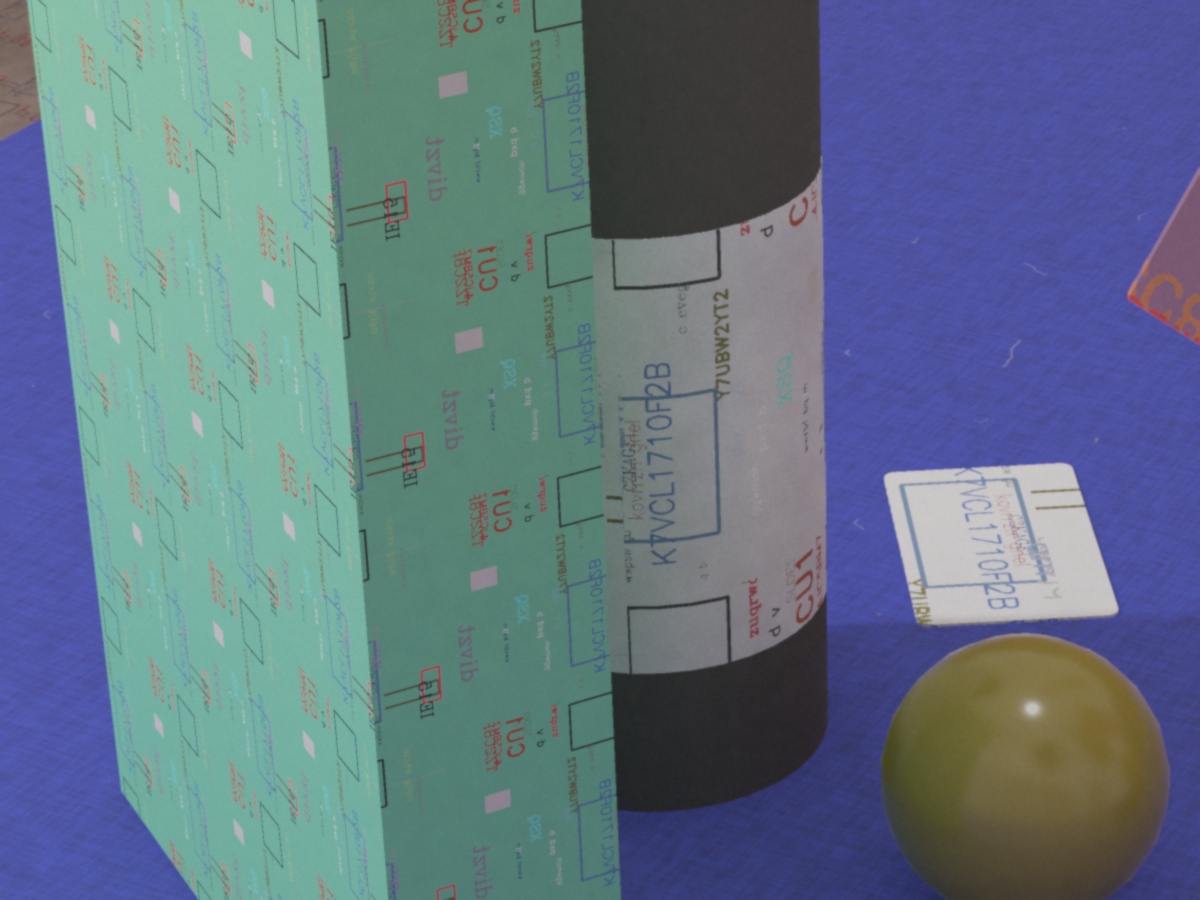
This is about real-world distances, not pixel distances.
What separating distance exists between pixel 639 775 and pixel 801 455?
0.293 ft

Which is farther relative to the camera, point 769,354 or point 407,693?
point 769,354

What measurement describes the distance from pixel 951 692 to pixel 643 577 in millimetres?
84

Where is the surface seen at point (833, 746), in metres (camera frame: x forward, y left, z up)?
(0.933, -0.059, -0.075)

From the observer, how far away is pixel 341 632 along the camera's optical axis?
0.730 meters

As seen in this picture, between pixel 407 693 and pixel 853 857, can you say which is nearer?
pixel 407 693

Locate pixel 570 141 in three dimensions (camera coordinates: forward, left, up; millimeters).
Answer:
(691, 6, 58)

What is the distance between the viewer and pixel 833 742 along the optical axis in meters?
0.934

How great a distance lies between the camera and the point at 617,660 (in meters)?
0.890

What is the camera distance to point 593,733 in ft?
2.465

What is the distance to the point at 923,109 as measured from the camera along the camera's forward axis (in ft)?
4.250

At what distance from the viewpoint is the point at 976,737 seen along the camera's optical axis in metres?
0.827

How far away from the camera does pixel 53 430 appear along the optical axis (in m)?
1.104

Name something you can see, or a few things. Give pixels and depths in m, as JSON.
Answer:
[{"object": "card", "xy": [998, 546], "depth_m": 1.018}]

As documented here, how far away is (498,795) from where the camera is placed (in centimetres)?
74.7

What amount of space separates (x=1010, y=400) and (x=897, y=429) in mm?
38

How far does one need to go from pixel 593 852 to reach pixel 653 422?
0.429 feet

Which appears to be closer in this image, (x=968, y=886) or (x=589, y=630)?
(x=589, y=630)
